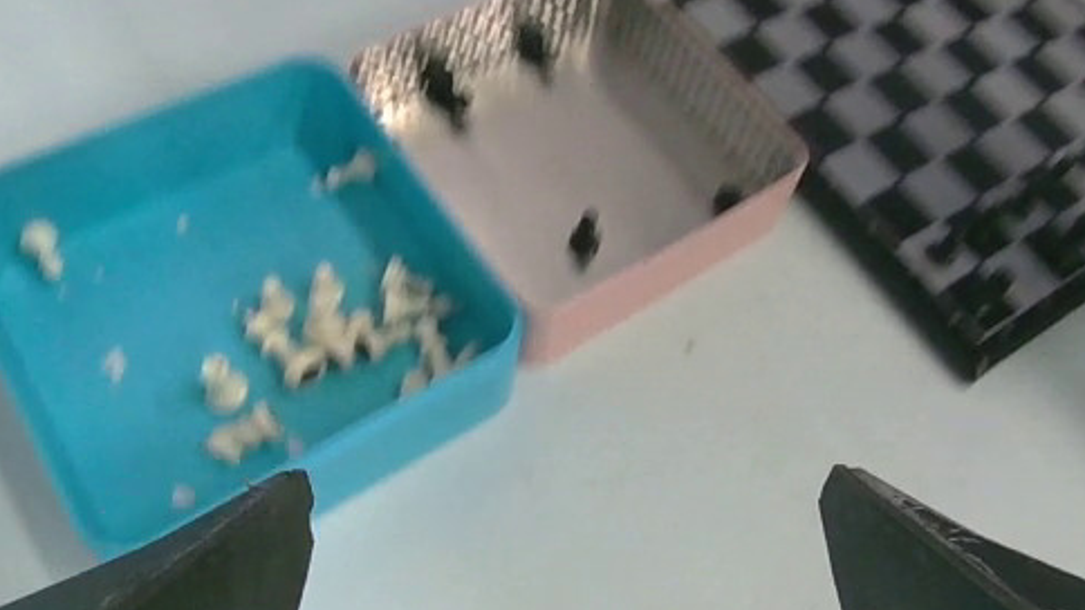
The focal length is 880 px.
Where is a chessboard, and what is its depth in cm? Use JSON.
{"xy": [1007, 146], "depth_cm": 50.1}
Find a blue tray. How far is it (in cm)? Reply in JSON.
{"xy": [184, 202], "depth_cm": 42.7}
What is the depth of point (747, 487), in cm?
40.2
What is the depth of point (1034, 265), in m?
0.463
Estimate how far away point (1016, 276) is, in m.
0.459
